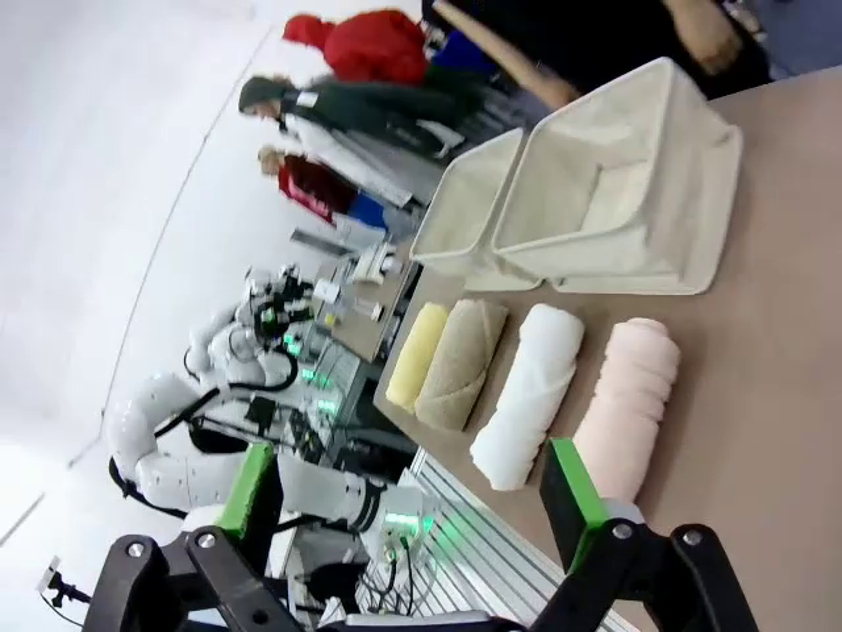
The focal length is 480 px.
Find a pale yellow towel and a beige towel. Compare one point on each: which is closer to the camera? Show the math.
Pale yellow towel: at (419, 348), depth: about 91.2 cm
Beige towel: at (471, 332), depth: about 73.9 cm
Comparison: 73.9 < 91.2
Answer: beige towel
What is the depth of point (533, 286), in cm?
73.5
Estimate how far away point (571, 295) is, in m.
0.647
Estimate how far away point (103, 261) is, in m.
4.049
